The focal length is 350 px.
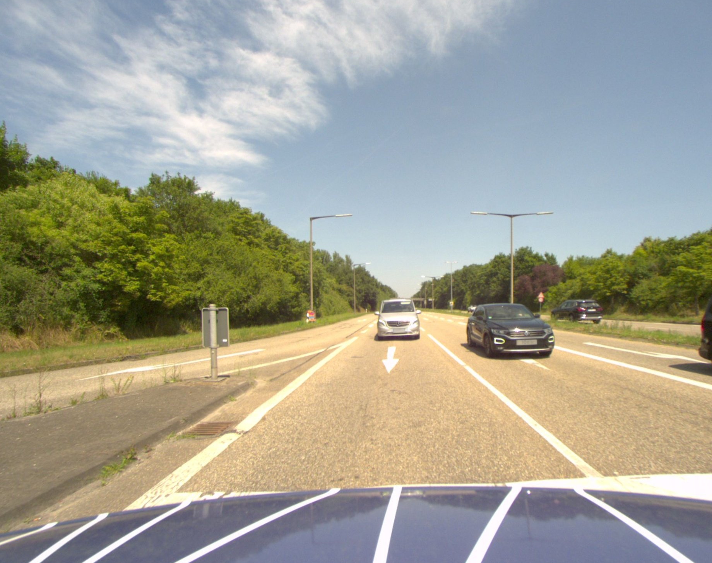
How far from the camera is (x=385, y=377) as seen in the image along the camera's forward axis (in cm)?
796

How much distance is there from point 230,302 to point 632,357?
22.2 m

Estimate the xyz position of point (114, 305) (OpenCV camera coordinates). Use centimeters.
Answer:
(-1154, 127, 1873)

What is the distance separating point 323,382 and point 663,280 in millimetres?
39791

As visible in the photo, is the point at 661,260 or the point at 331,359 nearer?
the point at 331,359

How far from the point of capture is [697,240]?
102 ft

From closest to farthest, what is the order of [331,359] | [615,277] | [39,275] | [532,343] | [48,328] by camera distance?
[532,343], [331,359], [48,328], [39,275], [615,277]

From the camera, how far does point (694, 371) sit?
22.7 feet

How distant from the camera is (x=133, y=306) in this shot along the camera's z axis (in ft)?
64.8

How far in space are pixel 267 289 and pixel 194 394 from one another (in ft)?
63.5

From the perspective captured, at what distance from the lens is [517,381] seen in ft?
22.8

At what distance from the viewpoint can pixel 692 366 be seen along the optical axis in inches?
290

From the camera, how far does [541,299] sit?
44.4 m

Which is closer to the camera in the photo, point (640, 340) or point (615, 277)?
point (640, 340)

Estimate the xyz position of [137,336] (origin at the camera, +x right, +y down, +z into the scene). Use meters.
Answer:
(-11.16, 2.97, 19.76)

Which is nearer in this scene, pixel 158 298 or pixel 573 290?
pixel 158 298

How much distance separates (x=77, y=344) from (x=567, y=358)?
2014 cm

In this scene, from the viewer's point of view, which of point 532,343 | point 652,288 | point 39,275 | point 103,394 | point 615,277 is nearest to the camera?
point 103,394

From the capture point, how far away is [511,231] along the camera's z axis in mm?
28141

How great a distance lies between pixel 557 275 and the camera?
5433 cm

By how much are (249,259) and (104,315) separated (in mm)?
9294

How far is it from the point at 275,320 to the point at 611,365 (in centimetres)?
3015

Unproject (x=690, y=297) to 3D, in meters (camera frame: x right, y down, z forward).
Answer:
(30.12, 1.32, 28.10)
